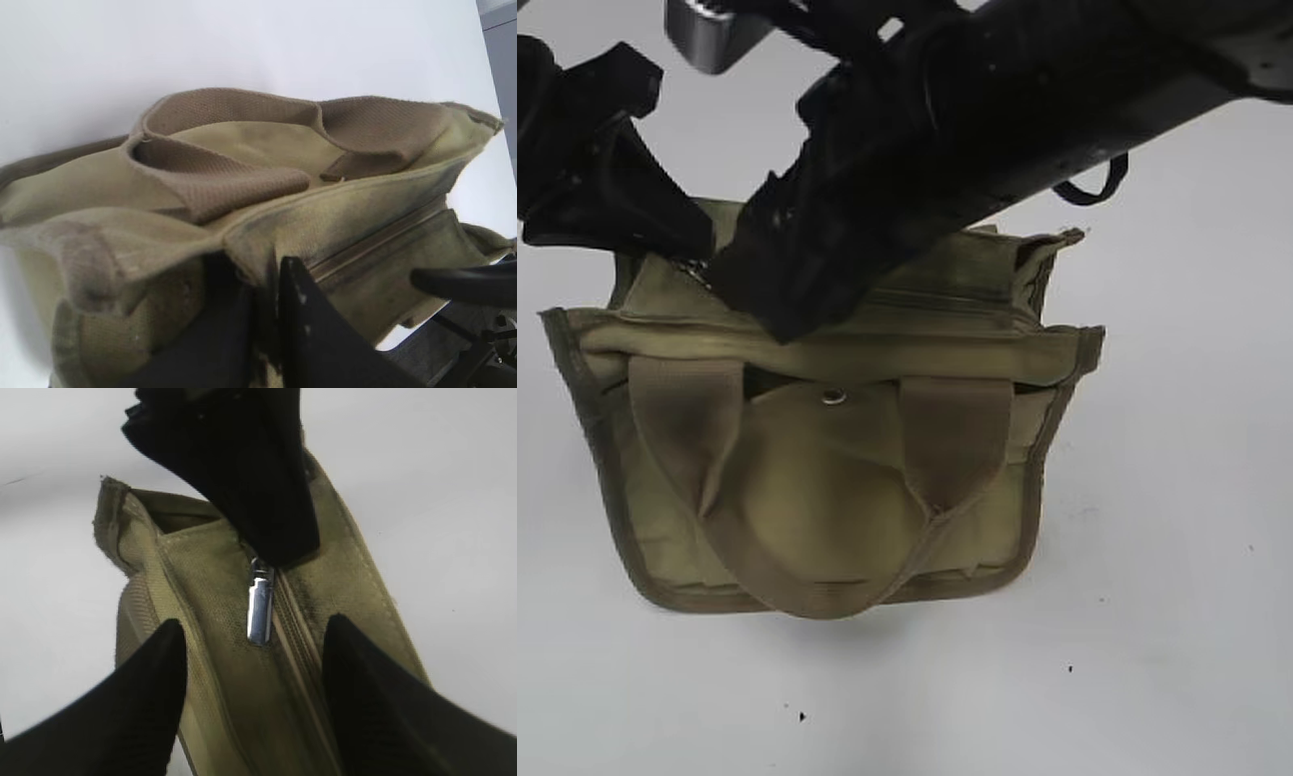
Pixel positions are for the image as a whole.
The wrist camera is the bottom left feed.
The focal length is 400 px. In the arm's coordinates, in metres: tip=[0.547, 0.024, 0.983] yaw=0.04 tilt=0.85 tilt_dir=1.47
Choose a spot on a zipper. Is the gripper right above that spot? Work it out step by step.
Zipper: at (295, 623)
Spot straight below the gripper: (246, 662)
Error right in the image: about 0.018 m
Error up in the image: about 0.014 m
Image right, in the arm's axes = (cos(yaw), sin(yaw)) = (cos(0.04), sin(0.04)) = (0.999, 0.040)
Image up, in the arm's axes = (-sin(yaw), cos(yaw)) = (-0.040, 0.999)
Move = error right * image right + error up * image up = 0.018 * (0.999, 0.040) + 0.014 * (-0.040, 0.999) = (0.017, 0.015) m
Goal = tip + move = (0.547, 0.024) + (0.017, 0.015) = (0.564, 0.039) m
Length of the move = sqrt(0.017^2 + 0.015^2) = 0.023 m
Lined up (within 0.02 m)? 0.023 >= 0.02, so no
